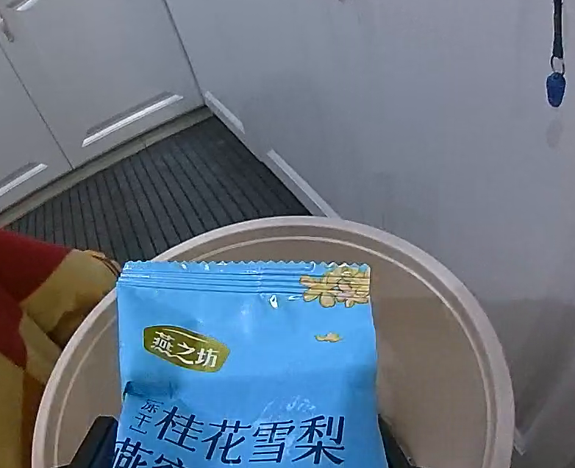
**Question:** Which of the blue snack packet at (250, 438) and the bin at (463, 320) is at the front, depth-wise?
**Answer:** The blue snack packet.

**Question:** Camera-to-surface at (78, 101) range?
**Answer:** 121.7 centimetres.

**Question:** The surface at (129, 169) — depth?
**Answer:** 132.8 centimetres.

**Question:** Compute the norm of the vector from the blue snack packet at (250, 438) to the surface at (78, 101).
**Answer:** 135.5 centimetres.

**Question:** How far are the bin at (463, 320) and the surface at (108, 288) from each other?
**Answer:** 36.9 centimetres.

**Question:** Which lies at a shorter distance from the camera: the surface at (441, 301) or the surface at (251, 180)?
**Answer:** The surface at (441, 301).

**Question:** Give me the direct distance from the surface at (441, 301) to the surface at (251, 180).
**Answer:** 91.3 centimetres.

